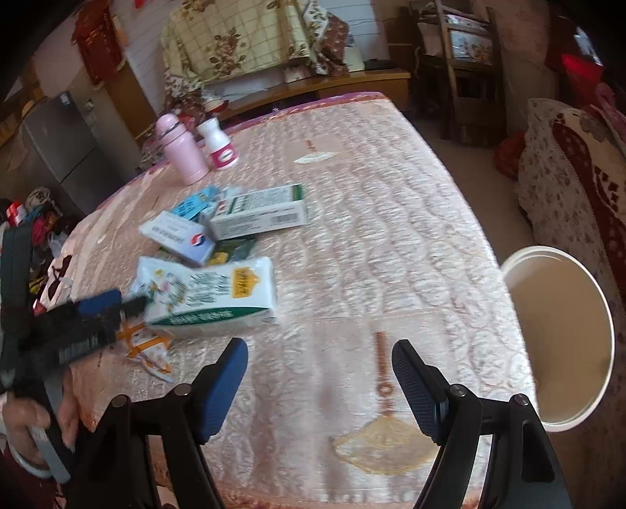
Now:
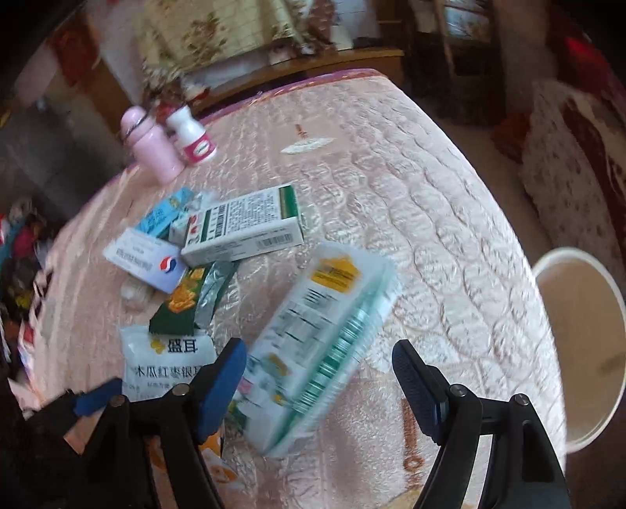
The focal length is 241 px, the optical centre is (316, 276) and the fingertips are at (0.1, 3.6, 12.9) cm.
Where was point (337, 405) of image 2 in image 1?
[325, 338]
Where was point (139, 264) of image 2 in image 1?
[172, 238]
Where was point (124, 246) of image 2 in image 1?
[159, 224]
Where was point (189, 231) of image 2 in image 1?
[218, 210]
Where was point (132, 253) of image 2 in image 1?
[166, 230]
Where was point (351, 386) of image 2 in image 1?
[336, 323]
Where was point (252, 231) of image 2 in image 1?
[269, 208]
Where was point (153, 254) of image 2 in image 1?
[186, 232]
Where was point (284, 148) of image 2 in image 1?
[297, 159]
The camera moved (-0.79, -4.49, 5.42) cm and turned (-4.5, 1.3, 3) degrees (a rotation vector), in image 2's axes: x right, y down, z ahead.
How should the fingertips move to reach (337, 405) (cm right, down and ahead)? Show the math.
In image 1: (325, 338)
Lens distortion: too large to triangulate
Depth by eye ≈ 12.9 cm
Right of the camera ≈ 1.3 cm
Down from the camera ≈ 7.8 cm
Offset = (right, down, depth) - fingertips = (1.3, 7.8, 12.9) - (0.1, 3.6, 12.9) = (1.2, 4.2, 0.0) cm
Would closing now pinch that exact spot? no
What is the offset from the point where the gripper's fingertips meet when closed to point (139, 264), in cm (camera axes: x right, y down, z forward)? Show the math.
In image 1: (172, 238)
Lens distortion: too large to triangulate
Depth by eye ≈ 19.3 cm
Right of the camera ≈ -17.8 cm
Down from the camera ≈ -1.2 cm
Offset = (right, down, depth) - fingertips = (-17.8, -1.2, 19.3) - (0.1, 3.6, 12.9) = (-17.9, -4.8, 6.4) cm
Would closing now pinch that exact spot? no
